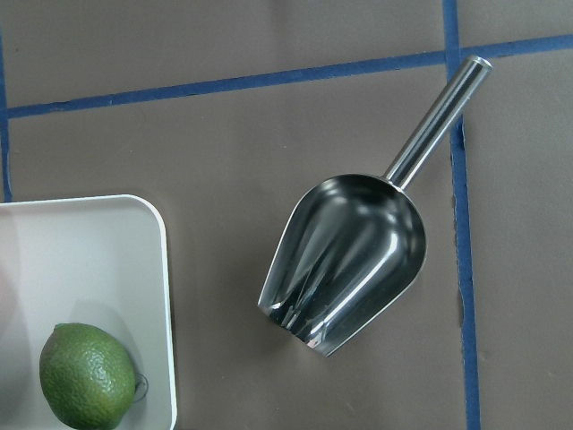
Question: What is the depth value of pixel <414, 410>? In millimeters, please. Reply in plain English.
Answer: The z-distance from the camera to pixel <414, 410> is 330 millimeters.

Question: Compare the depth of pixel <105, 176> and pixel <479, 91>; which is closer to the camera? Reply in plain English.
Answer: Measured from the camera, the closer of pixel <105, 176> and pixel <479, 91> is pixel <479, 91>.

Question: Using depth, how far is pixel <347, 60> from pixel <479, 91>? In millimeters, please. Reply in plain English.
Answer: The 3D distance between pixel <347, 60> and pixel <479, 91> comes to 103 millimeters.

